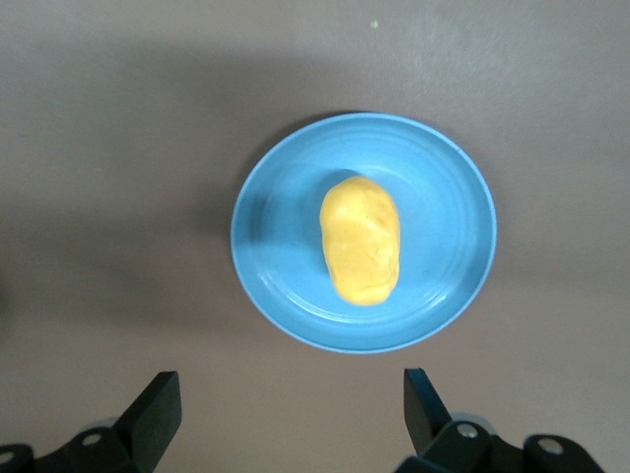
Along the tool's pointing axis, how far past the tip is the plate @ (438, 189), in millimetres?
I'd say 128 mm.
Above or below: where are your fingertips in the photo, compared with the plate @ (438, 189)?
In the photo, the fingertips are below the plate @ (438, 189).
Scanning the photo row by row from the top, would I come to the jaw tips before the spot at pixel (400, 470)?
Yes.
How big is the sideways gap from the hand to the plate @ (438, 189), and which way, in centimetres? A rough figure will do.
About 10 cm to the right, I think.
